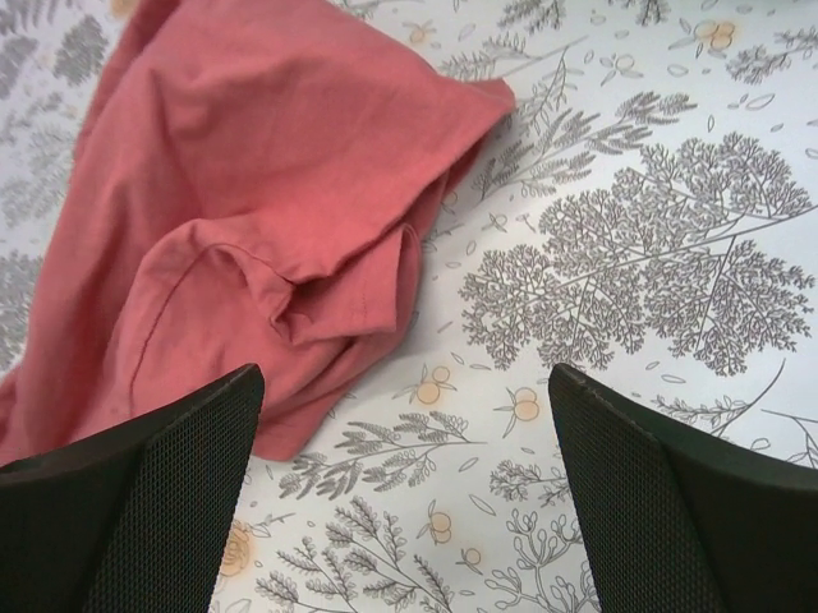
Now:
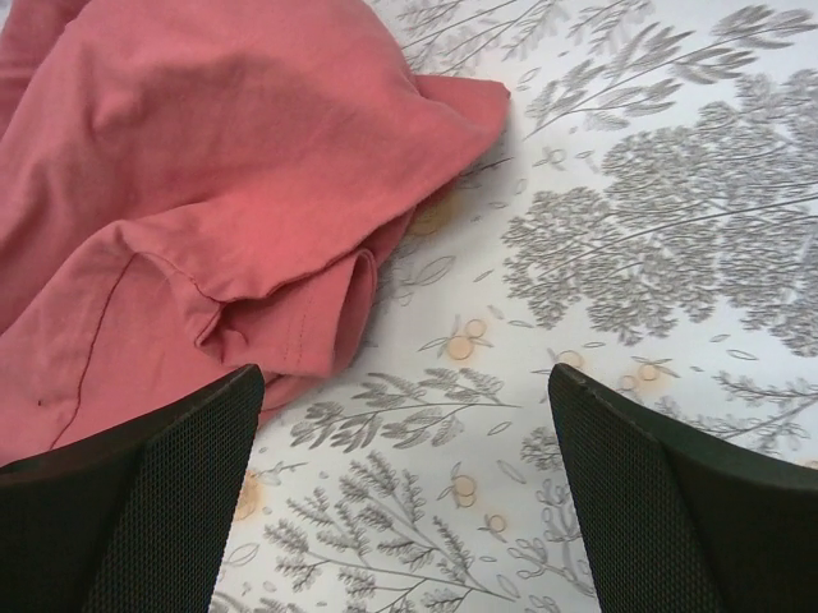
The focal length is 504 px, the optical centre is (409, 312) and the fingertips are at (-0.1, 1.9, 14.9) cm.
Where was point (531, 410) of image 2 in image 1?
[495, 445]
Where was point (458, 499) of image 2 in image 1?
[435, 536]
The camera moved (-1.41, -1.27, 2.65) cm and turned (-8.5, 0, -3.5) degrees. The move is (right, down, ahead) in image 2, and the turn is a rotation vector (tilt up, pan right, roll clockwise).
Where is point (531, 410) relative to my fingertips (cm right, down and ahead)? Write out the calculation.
Match in image 1: (495, 445)
Lens distortion: small
Without the rotation = (495, 445) rotated by (8.5, 0, 3.5) degrees = (487, 372)
Disparity in x = 487 - 531 = -44 px
Pixels from centre = 487 - 409 = 78 px
Depth = (focal length × move right - pixels from centre × move ahead) / disparity = (504 × (-1.41) - 78 × 2.65) / (-44) = (-710.64 - 206.7) / (-44) = -917.34 / (-44) = 20.8 cm
Right of the camera = (x - centre x) × depth / focal length = (531 - 409) × 20.8 / 504 = 5.0 cm
Down from the camera = (y - centre y) × depth / focal length = (410 - 312) × 20.8 / 504 = 4.0 cm
Offset = (right, down, depth) - fingertips = (5.0, 4.0, 20.8) - (-0.1, 1.9, 14.9) = (5.1, 2.1, 5.9) cm
Would the fingertips close on that exact spot? no
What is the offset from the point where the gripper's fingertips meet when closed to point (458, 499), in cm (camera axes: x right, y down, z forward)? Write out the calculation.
Match in image 1: (435, 536)
Lens distortion: small
Without the rotation = (435, 536) rotated by (8.5, 0, 3.5) degrees = (423, 453)
Disparity in y = 453 - 499 = -46 px
Pixels from centre = 453 - 312 = 141 px
Depth = (focal length × move down - pixels from centre × move ahead) / disparity = (504 × (-1.27) - 141 × 2.65) / (-46) = (-640.08 - 373.65) / (-46) = -1013.73 / (-46) = 22.0 cm
Right of the camera = (x - centre x) × depth / focal length = (458 - 409) × 22.0 / 504 = 2.1 cm
Down from the camera = (y - centre y) × depth / focal length = (499 - 312) × 22.0 / 504 = 8.2 cm
Offset = (right, down, depth) - fingertips = (2.1, 8.2, 22.0) - (-0.1, 1.9, 14.9) = (2.2, 6.3, 7.1) cm
Would the fingertips close on that exact spot? no
